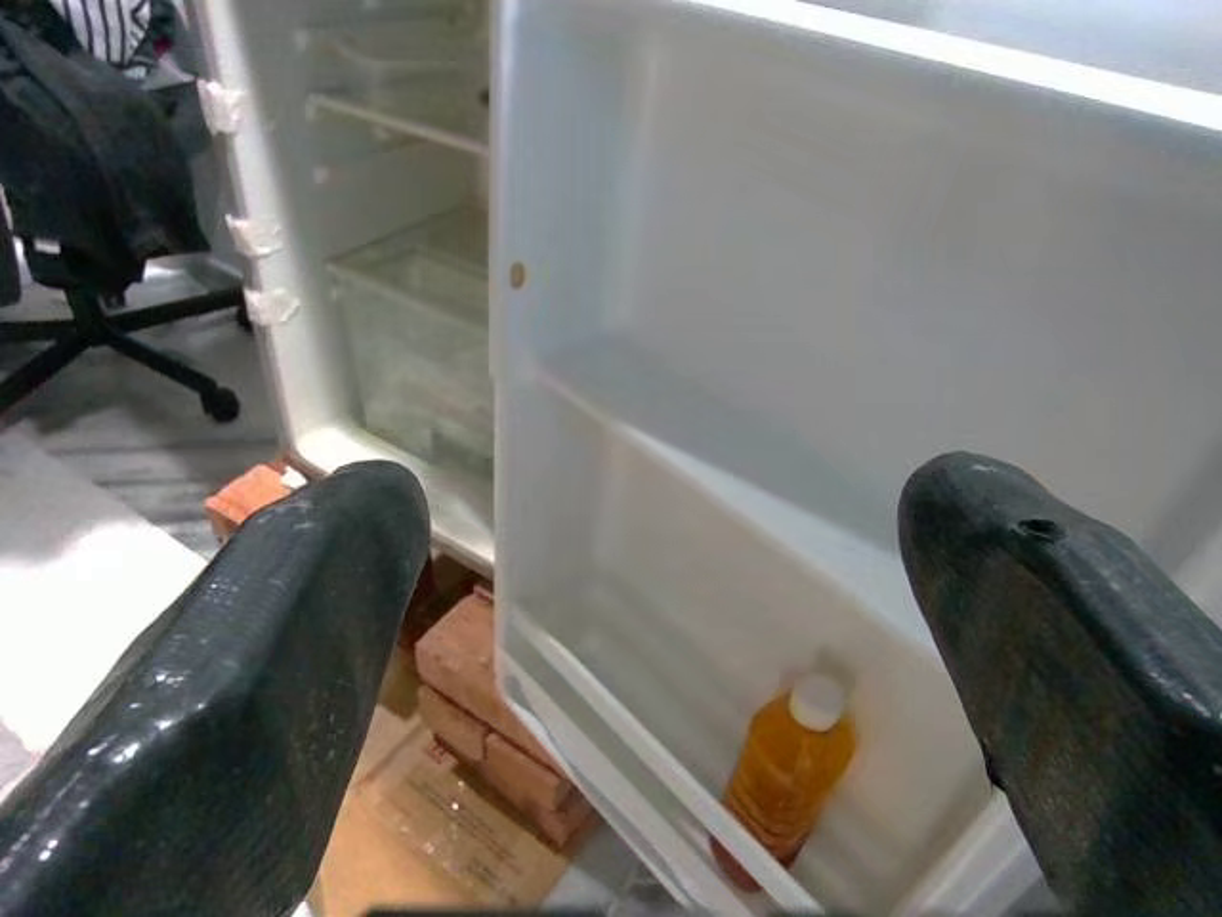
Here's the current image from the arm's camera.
Where along the depth axis is the orange juice bottle, counting from the camera in centimeters? Tell me briefly.
It's about 47.6 centimetres away.
Let's figure out how wide the orange juice bottle is. Report lengths in centimeters. Tell me briefly.
5.8 centimetres
